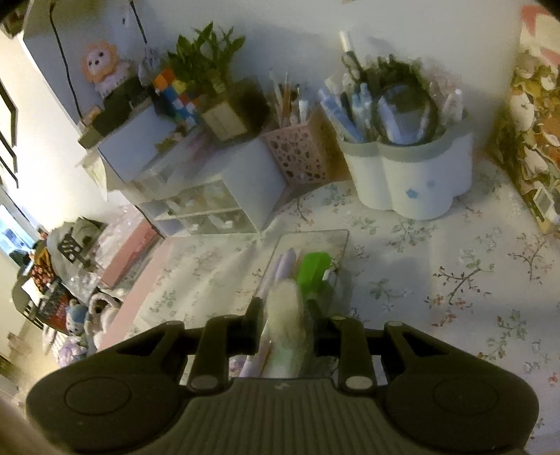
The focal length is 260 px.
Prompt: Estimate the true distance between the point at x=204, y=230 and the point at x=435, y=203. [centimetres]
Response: About 32.0 centimetres

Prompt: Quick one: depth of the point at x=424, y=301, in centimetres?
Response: About 18.9 centimetres

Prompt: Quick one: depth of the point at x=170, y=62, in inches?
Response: About 11.6 inches

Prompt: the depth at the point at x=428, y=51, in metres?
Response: About 0.228 metres

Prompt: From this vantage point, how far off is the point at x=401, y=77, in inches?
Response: About 7.4 inches

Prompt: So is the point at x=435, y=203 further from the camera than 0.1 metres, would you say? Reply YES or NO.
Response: YES

